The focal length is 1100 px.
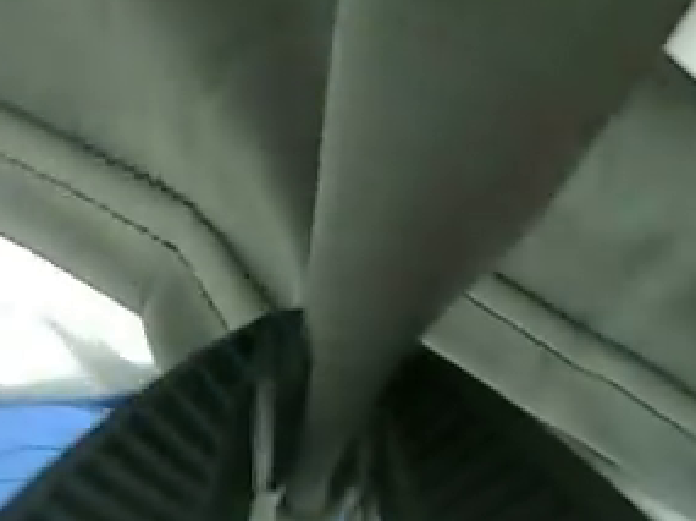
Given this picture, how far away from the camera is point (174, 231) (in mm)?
200

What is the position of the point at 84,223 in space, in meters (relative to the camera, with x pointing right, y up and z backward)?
(-0.049, 0.007, -0.205)

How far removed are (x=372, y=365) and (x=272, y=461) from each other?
0.052 feet

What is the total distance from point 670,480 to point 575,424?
0.068 ft

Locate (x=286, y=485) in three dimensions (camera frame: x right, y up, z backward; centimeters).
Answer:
(-0.7, -2.6, -13.3)

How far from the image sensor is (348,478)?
0.135 metres

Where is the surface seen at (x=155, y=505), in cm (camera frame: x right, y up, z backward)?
(-1.7, -2.2, -10.2)

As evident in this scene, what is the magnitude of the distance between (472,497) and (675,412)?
4.46 inches

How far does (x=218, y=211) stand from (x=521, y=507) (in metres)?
0.106

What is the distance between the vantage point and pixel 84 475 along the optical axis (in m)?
0.104

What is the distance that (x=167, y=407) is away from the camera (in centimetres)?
11.5

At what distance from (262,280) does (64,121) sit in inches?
1.85

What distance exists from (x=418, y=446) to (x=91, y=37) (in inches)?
4.47

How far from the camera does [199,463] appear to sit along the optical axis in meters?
0.108

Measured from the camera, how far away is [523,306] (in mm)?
203

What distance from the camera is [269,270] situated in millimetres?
193

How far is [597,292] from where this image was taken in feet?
0.651

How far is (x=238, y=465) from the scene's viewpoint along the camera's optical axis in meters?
0.113
